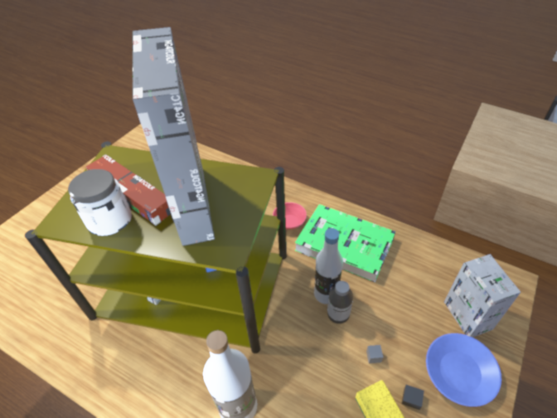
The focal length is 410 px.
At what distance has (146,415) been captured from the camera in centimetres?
84.4

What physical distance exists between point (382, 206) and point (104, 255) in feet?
4.740

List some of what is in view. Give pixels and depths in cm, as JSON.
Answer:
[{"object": "bottle", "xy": [327, 266], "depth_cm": 88.4}, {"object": "box", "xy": [170, 132], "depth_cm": 57.0}, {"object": "block", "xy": [413, 397], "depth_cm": 81.6}, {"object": "bowl", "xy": [293, 215], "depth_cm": 118.1}]

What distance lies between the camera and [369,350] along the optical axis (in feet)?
2.885

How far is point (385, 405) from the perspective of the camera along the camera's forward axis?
2.623ft

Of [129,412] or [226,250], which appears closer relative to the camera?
[226,250]

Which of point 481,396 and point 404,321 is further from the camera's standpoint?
point 404,321

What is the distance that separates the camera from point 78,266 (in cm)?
90.3

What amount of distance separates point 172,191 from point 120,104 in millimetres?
2328

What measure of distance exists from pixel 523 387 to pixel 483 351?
78.1 cm

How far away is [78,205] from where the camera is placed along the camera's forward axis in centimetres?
70.8

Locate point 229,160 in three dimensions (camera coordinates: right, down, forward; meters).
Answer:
(-0.158, -0.157, 1.358)

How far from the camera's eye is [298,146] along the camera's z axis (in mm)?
2392

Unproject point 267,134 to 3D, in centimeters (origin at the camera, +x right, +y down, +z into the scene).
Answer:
(-6.4, -44.0, 247.3)

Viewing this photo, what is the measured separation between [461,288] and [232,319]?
20.51 inches

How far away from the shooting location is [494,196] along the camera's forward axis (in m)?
1.705

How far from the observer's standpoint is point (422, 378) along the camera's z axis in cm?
86.0

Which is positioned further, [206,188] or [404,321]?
[404,321]
